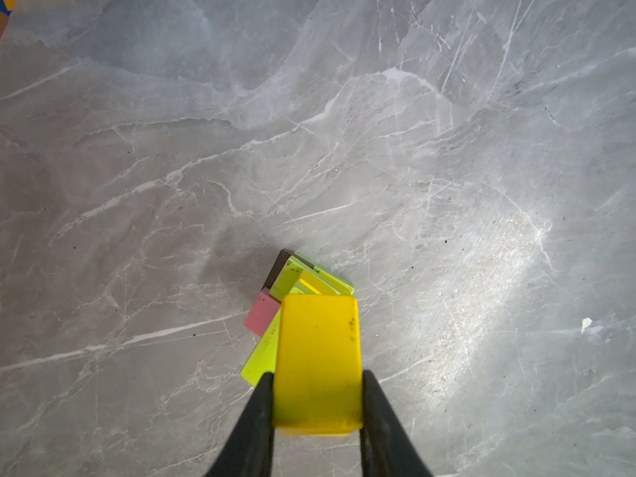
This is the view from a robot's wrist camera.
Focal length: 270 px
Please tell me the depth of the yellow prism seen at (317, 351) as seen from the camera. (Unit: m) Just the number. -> 0.091
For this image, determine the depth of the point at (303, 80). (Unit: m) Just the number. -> 0.232
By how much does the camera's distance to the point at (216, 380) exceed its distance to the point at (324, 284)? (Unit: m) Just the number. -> 0.069
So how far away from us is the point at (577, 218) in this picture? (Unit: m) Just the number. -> 0.229
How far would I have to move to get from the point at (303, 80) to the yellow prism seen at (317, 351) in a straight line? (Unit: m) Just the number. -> 0.217
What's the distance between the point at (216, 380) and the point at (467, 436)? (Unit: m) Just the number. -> 0.235
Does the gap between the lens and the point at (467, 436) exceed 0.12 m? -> yes
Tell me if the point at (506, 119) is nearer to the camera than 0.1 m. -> no
